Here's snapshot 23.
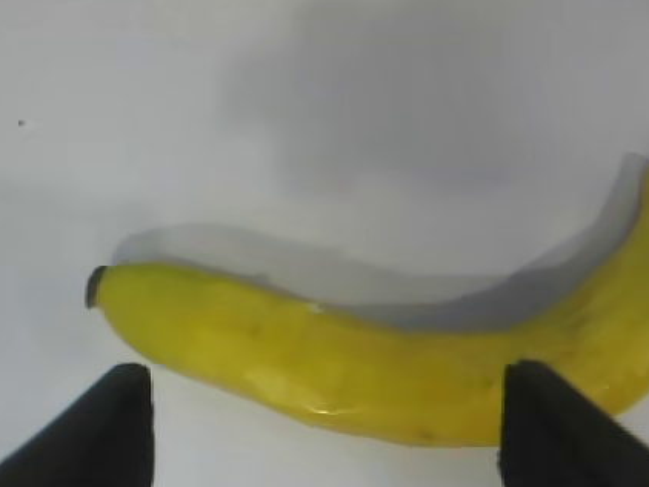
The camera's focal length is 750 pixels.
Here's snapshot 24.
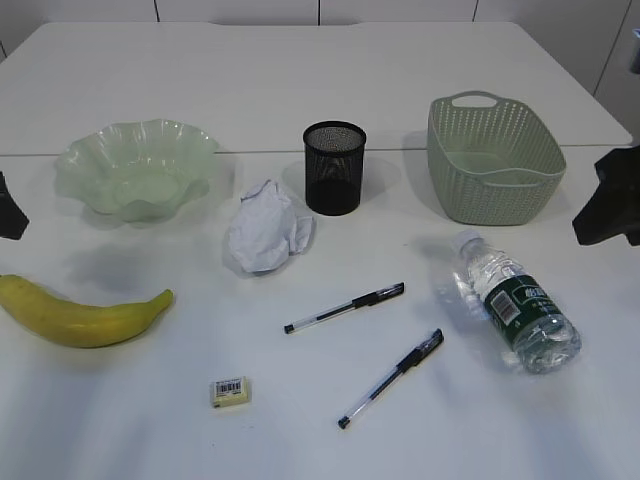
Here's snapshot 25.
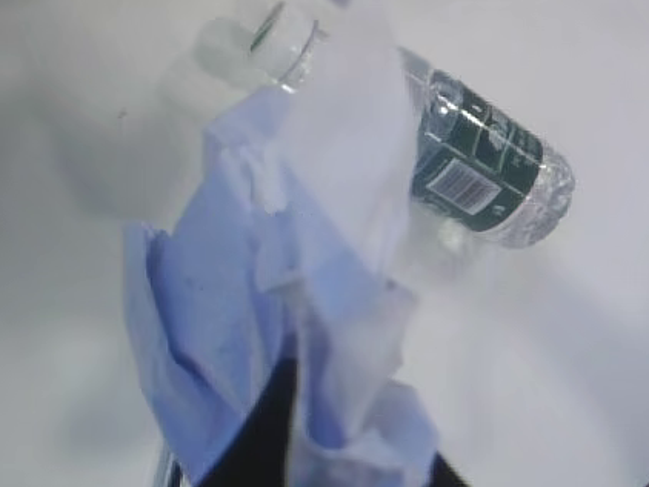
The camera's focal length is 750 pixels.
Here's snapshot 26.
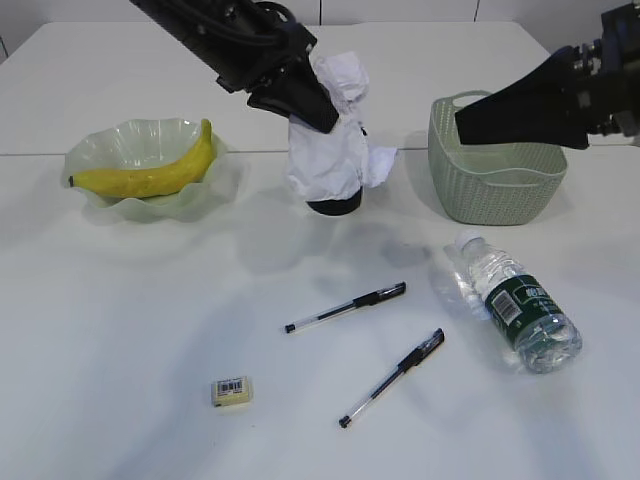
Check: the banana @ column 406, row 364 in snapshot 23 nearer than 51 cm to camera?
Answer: Yes
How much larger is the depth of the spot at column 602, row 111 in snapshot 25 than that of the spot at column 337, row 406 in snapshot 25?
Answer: Approx. 39.7 cm
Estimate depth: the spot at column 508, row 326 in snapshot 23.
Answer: Approx. 25.9 cm
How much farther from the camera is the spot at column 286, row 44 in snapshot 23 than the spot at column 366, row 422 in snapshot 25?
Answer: 16.4 cm
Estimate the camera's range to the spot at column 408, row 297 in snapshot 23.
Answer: Approx. 25.8 cm
